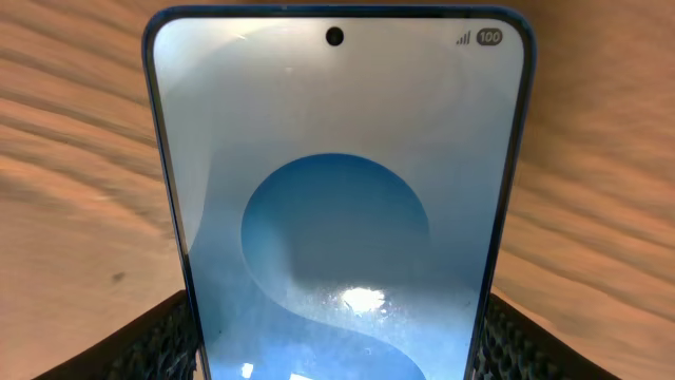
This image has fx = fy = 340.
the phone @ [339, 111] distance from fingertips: 56 mm
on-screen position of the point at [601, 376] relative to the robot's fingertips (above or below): below
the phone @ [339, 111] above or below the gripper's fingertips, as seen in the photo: above
